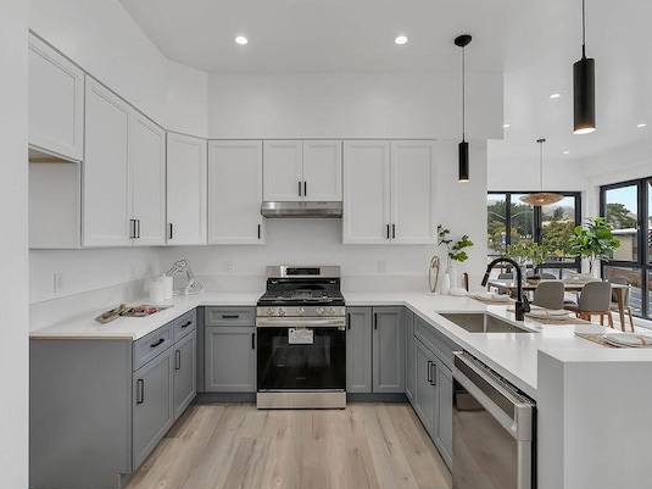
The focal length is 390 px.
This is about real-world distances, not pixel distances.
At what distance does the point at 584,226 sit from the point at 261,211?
20.3ft

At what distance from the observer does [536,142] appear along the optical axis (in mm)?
6038

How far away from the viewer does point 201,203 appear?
11.6ft

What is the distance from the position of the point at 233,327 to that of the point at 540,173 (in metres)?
6.53

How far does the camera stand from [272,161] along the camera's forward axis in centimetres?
359

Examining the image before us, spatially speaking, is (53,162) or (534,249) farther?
(534,249)

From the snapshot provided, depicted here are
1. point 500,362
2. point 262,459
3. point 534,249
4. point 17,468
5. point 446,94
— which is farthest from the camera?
point 534,249

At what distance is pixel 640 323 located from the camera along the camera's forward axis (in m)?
6.38

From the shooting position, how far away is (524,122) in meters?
5.08

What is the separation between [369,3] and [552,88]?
2.41m

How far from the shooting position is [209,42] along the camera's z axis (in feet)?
10.0

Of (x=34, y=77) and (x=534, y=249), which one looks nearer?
(x=34, y=77)

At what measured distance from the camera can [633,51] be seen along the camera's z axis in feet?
10.4

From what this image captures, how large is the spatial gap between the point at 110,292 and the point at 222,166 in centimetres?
144

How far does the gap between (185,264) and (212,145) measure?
3.77 feet

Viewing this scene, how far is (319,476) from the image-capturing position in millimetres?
2330

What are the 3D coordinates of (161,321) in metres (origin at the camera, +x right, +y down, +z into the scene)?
(-1.07, 0.50, 2.52)

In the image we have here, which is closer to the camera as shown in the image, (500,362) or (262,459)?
(500,362)

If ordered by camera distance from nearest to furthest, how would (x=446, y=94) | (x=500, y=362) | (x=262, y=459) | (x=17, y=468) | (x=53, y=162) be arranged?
1. (x=17, y=468)
2. (x=500, y=362)
3. (x=53, y=162)
4. (x=262, y=459)
5. (x=446, y=94)

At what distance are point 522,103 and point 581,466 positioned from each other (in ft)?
13.6

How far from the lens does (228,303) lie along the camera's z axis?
3.26m

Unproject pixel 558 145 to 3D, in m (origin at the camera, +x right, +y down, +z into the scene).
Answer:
(3.68, -1.57, 6.29)

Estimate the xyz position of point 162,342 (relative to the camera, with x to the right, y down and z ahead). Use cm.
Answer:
(-109, 65, 258)
